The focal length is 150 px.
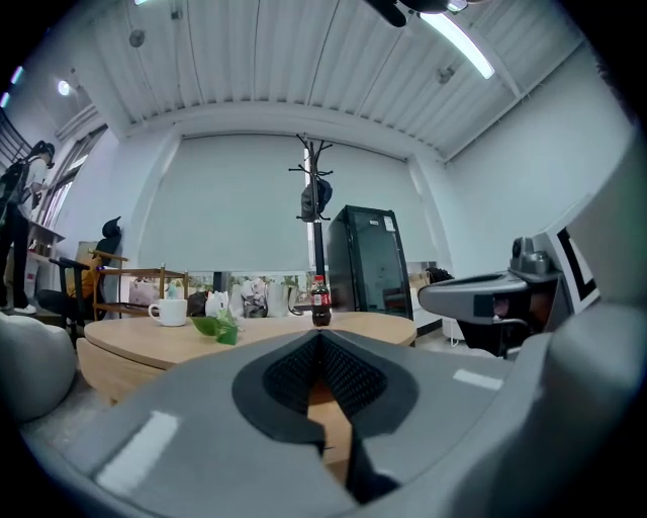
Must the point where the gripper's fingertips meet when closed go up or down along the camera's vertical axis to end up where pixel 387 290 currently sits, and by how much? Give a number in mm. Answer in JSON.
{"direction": "down", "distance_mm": 142}

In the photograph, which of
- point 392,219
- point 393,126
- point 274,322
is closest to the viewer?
point 274,322

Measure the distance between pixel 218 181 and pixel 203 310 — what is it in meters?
1.28

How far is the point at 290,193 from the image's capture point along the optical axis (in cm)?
152.3

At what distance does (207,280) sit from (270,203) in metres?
0.97

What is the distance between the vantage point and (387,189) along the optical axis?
75.11 inches

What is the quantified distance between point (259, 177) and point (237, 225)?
60.0cm

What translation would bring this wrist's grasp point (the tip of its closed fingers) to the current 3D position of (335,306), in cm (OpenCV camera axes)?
(8.8, 29.5, 94.2)

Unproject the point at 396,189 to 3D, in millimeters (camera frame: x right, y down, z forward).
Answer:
(1082, -971, 1966)

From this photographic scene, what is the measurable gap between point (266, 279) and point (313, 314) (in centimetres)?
97.9

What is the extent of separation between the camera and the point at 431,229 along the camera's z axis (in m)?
1.94

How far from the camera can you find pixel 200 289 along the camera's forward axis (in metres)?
1.32

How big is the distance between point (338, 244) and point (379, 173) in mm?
1632

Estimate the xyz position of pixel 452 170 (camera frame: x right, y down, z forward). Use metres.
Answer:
(2.614, -1.734, 2.252)

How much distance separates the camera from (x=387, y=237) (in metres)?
0.92

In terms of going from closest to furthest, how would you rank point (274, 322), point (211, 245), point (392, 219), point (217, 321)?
1. point (217, 321)
2. point (274, 322)
3. point (392, 219)
4. point (211, 245)

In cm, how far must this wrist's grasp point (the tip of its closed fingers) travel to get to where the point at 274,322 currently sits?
53.8

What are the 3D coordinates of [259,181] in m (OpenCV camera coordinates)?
(-0.662, -0.804, 1.465)

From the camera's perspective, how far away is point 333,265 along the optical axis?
3.586 ft

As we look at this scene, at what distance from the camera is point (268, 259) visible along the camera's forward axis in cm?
130.7

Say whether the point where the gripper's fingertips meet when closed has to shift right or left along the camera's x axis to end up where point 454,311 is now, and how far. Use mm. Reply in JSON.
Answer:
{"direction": "right", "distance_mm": 105}

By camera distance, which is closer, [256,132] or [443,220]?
[256,132]

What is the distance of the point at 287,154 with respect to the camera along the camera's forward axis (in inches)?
64.81

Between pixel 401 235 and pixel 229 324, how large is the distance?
6.360 feet

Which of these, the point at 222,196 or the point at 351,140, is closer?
the point at 222,196

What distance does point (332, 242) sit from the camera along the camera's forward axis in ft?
3.63
